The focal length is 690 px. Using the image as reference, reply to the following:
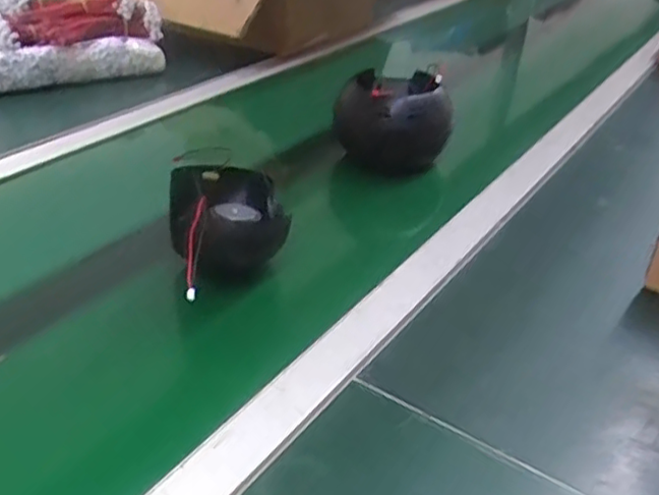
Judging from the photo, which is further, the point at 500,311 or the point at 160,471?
the point at 160,471

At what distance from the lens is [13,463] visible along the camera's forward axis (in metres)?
0.79

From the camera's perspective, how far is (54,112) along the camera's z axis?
922 millimetres

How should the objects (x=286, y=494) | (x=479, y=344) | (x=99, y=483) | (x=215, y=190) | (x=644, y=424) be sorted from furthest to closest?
(x=99, y=483)
(x=215, y=190)
(x=479, y=344)
(x=644, y=424)
(x=286, y=494)

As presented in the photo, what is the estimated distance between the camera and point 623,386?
0.51 metres

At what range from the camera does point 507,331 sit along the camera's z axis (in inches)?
22.35

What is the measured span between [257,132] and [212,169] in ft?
1.52

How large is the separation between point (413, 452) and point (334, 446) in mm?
50

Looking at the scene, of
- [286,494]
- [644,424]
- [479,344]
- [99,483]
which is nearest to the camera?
[286,494]

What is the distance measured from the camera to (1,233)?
1.08m

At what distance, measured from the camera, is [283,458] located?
420 mm

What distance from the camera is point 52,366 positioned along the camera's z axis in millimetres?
814

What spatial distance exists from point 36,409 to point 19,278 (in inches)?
14.45

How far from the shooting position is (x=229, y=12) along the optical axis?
105.1 cm

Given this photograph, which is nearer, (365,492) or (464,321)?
(365,492)

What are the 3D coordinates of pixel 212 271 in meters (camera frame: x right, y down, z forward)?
(-0.096, 0.019, 0.564)

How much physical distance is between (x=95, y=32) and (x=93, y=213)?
0.930 ft

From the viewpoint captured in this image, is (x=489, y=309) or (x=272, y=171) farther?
(x=272, y=171)

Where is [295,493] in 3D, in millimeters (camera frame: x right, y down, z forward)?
(-20, 143, 404)

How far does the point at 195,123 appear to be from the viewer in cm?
114.5

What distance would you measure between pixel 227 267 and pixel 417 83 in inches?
15.23

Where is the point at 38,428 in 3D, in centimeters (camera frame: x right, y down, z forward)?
(-33.6, 20.8, 80.0)

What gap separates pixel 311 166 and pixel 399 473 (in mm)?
456
